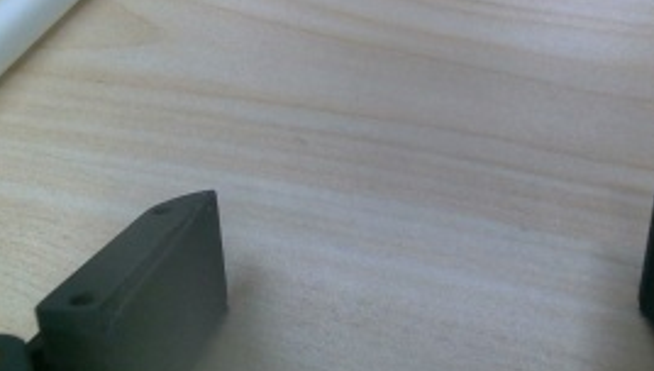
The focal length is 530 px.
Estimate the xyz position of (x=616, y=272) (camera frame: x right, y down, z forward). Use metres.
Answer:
(0.058, 0.017, 0.101)

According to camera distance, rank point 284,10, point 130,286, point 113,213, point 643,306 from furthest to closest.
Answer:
point 284,10, point 113,213, point 643,306, point 130,286

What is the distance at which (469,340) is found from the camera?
3.85 inches

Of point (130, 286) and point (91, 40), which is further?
point (91, 40)

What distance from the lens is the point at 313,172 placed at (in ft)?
0.391

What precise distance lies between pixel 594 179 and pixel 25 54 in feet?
0.471

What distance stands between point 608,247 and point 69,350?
9.6 centimetres

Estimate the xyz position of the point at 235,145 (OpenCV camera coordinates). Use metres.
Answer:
(-0.020, -0.009, 0.125)

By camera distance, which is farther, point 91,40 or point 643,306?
point 91,40

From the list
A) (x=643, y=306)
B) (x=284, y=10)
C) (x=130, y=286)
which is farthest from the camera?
(x=284, y=10)

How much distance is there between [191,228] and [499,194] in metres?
0.067

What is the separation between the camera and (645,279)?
95 millimetres

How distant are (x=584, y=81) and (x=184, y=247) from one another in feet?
0.335

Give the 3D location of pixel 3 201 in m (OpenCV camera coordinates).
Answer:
(-0.069, 0.003, 0.123)

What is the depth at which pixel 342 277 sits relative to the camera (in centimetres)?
10.6

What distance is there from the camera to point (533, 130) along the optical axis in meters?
0.119

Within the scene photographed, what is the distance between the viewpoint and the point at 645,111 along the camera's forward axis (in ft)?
0.389

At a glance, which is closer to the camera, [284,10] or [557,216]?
[557,216]

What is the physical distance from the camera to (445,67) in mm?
130

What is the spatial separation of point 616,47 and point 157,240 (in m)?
0.120

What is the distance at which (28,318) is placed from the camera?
10.9 cm

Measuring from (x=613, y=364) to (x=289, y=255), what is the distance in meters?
0.066

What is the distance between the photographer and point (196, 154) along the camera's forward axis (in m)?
0.124
